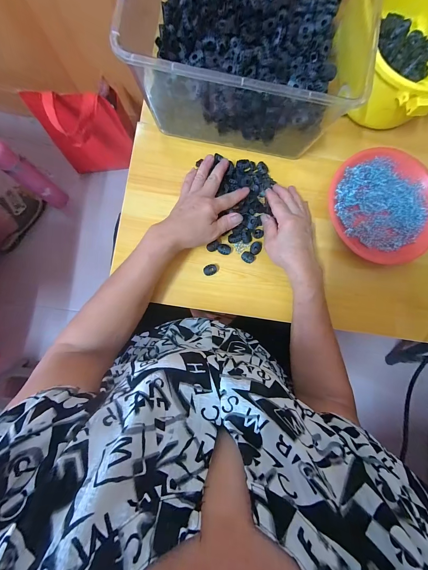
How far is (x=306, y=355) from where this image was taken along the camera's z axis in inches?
13.30

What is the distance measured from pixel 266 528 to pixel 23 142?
50.36 inches

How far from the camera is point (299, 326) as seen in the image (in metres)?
0.35

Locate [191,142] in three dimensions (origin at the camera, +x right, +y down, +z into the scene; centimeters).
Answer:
(-3.8, -24.3, 40.6)

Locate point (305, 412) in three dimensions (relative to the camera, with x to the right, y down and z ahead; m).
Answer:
(0.096, 0.134, 0.241)

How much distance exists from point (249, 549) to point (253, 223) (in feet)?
1.19

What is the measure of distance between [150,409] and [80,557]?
8.6 cm

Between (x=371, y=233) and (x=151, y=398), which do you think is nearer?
(x=151, y=398)

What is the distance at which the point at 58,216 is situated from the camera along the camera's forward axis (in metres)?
0.90

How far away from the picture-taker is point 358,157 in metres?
0.39

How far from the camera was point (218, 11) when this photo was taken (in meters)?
0.34

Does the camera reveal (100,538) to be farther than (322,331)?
No

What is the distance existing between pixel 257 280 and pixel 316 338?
0.13 m

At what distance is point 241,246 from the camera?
1.286 ft

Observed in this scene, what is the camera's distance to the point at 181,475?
16.1cm

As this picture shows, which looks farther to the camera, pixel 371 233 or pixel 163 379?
pixel 371 233

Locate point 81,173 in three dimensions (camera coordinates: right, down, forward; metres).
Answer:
(-0.483, -0.406, 0.867)

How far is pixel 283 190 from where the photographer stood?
37.9 centimetres

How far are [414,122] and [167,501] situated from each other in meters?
0.67

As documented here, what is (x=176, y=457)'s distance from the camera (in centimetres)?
17.0

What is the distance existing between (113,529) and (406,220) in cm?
53.2

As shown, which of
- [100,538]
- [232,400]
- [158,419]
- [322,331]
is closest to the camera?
[100,538]

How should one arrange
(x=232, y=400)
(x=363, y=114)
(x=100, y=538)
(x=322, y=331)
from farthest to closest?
(x=363, y=114) > (x=322, y=331) > (x=232, y=400) > (x=100, y=538)
